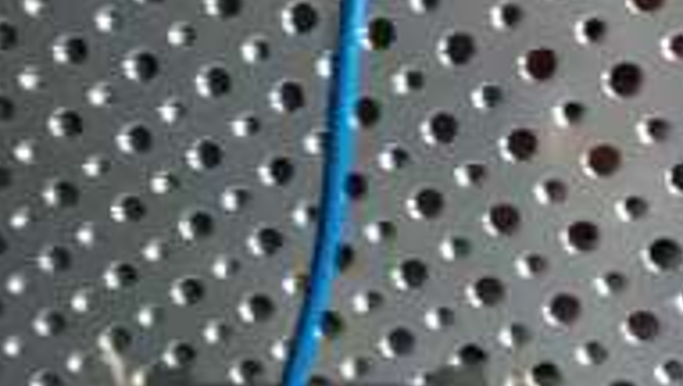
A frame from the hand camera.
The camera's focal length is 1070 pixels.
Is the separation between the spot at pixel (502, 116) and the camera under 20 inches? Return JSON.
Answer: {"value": true}
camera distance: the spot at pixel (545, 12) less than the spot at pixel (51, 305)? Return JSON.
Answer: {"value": true}
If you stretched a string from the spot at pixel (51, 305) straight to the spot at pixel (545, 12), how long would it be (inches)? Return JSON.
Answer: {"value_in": 6.2}
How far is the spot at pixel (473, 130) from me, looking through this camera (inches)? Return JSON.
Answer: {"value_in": 10.8}
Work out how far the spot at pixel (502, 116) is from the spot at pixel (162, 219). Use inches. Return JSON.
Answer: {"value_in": 3.8}
